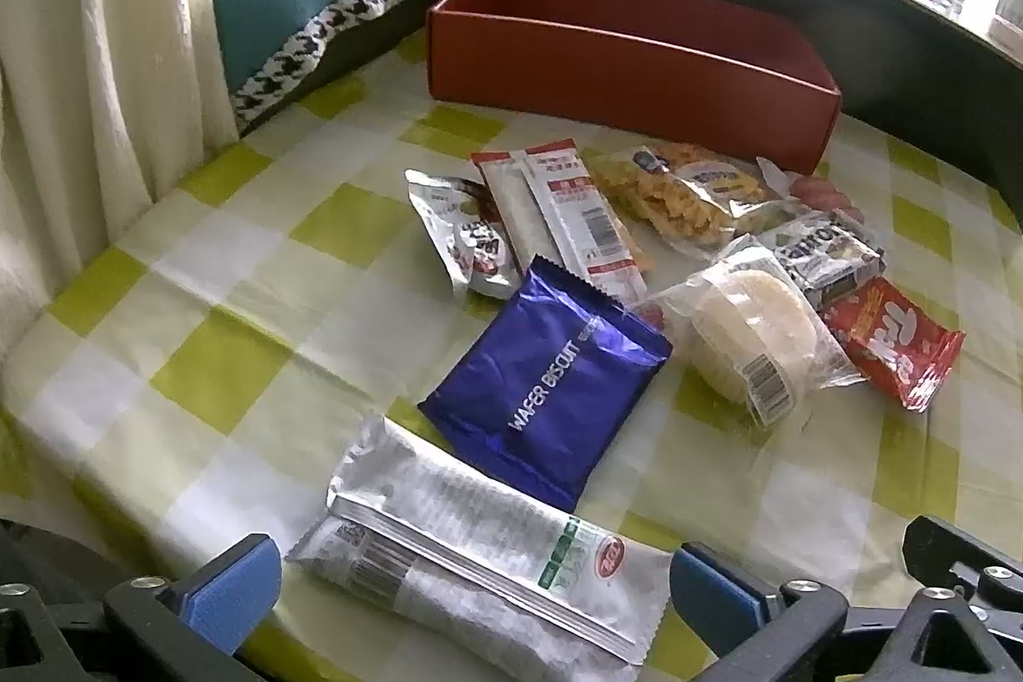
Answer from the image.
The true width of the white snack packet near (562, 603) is 0.060m.
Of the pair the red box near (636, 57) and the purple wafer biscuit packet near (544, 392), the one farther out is the red box.
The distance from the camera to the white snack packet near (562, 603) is 0.219m.
